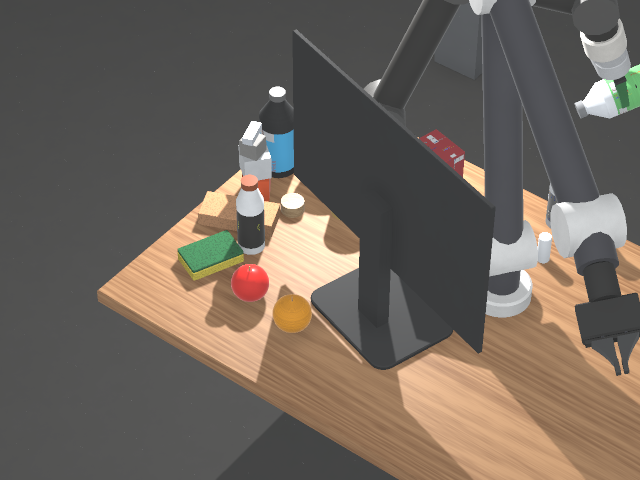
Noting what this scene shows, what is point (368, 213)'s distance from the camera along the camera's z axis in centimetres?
301.4

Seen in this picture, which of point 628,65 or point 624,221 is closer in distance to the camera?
point 624,221

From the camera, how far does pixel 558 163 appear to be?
109.73 inches

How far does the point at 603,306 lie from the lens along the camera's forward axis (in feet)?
8.91

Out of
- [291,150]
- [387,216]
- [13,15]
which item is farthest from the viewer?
[13,15]

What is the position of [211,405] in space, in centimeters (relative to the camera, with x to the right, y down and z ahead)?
(-23.5, 35.9, 400.4)

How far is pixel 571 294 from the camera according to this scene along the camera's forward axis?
127.55 inches

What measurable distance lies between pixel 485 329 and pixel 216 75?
181.6cm

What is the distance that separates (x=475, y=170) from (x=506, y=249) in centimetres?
38.7

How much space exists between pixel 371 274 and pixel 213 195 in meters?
0.42

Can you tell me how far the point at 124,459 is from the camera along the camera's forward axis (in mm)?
3898

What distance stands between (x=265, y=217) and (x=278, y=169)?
13.7 cm

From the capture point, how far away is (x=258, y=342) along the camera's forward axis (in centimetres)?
315.7

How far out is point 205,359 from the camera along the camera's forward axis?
314.7 centimetres

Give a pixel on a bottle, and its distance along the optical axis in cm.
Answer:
[278,132], 337.4 cm

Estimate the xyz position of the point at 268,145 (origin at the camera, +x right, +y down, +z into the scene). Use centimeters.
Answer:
(-9.5, -17.4, 340.2)

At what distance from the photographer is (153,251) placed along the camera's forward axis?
3.31 meters

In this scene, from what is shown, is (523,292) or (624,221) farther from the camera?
(523,292)
